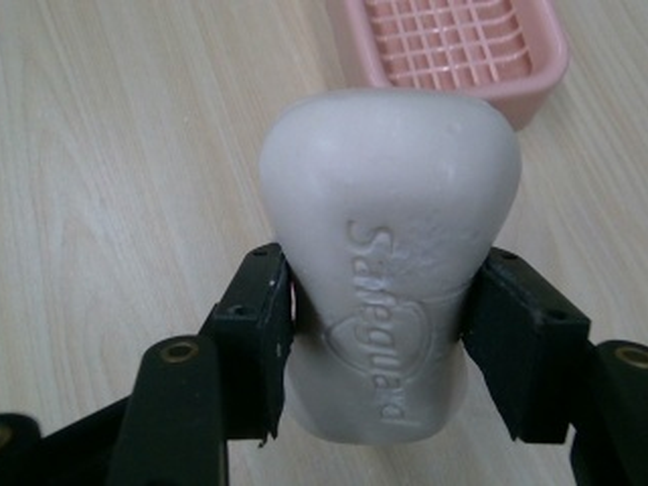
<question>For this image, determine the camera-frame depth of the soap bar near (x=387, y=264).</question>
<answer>Looking through the camera, the soap bar near (x=387, y=264) is about 7.8 centimeters away.</answer>
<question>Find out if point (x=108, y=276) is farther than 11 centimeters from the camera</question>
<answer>Yep.</answer>
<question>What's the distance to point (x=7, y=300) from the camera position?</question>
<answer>The camera sees point (x=7, y=300) at a depth of 17.9 centimeters.</answer>
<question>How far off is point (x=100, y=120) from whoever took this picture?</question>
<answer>The image puts point (x=100, y=120) at a depth of 19.8 centimeters.</answer>
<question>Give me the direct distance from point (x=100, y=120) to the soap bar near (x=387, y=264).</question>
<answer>The 3D distance between point (x=100, y=120) and the soap bar near (x=387, y=264) comes to 17.4 centimeters.</answer>
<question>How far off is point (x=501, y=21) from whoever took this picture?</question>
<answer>Point (x=501, y=21) has a depth from the camera of 19.6 centimeters.</answer>
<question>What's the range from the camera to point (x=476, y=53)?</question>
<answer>In camera coordinates, point (x=476, y=53) has a depth of 19.4 centimeters.</answer>
